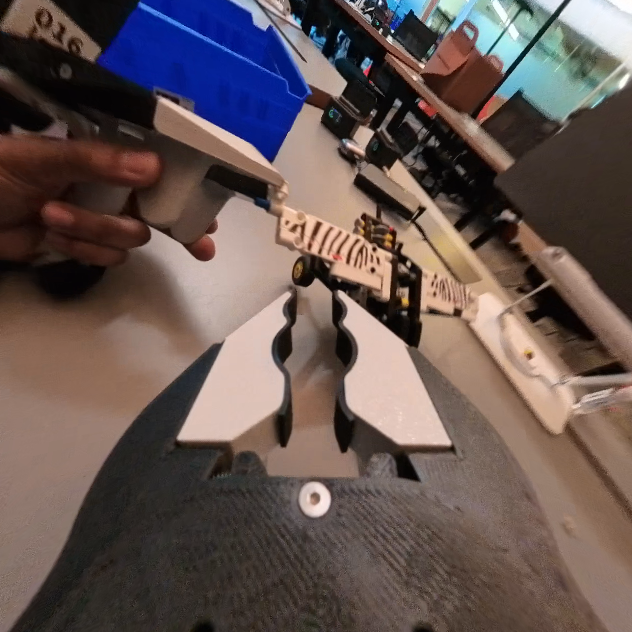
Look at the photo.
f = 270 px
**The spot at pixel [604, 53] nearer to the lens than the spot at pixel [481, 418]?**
no

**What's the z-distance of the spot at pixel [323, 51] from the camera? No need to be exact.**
251 cm

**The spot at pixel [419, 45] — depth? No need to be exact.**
240 cm

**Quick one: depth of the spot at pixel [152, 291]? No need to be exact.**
21 cm

